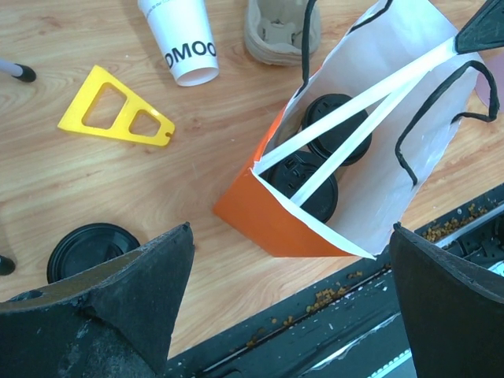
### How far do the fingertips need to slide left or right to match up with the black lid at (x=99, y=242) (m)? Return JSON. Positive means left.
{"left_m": 0.215}

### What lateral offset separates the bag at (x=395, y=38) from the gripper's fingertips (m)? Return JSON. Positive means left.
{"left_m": -0.100}

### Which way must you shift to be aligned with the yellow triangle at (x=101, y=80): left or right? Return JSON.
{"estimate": "left"}

